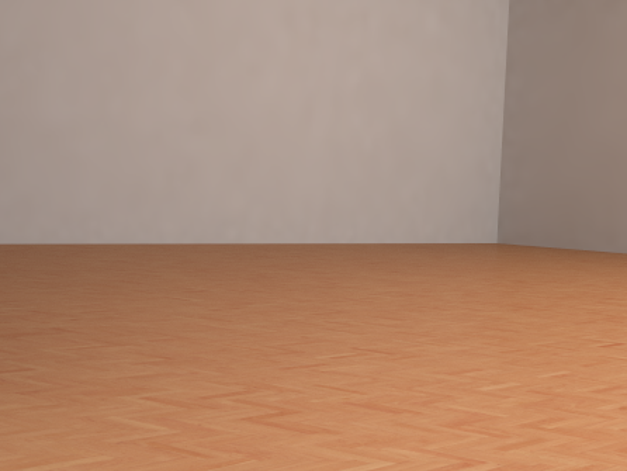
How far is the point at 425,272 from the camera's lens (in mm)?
11092

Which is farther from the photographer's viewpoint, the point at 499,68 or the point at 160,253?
the point at 499,68

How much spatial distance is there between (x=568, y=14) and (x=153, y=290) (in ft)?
37.5

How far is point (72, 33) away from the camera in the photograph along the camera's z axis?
1281 centimetres

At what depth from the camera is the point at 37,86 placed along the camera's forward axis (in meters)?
12.6

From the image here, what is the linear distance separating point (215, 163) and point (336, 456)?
11189 mm

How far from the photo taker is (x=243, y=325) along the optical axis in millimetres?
6291

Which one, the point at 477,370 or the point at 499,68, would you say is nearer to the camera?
the point at 477,370

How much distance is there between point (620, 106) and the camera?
56.7ft

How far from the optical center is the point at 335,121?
15.8m

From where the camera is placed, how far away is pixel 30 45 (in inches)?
491

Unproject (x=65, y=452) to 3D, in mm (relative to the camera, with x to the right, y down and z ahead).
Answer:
(-622, 545, 3287)

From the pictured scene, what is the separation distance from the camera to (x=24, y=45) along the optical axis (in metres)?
12.4

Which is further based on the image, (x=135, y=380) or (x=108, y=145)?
(x=108, y=145)

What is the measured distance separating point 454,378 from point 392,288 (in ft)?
13.9

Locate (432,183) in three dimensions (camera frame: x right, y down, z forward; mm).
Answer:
(1664, -728, 17405)

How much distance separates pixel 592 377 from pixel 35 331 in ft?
8.12

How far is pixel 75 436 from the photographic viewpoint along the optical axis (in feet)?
11.4

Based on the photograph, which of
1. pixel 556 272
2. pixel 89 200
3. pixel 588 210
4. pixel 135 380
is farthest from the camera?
pixel 588 210

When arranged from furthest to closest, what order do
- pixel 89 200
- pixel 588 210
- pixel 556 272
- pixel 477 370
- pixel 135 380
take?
pixel 588 210
pixel 89 200
pixel 556 272
pixel 477 370
pixel 135 380

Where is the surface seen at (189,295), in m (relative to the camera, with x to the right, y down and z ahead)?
(-0.75, 0.36, 7.77)

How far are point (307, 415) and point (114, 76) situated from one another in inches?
386

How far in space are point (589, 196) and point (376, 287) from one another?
30.4 feet
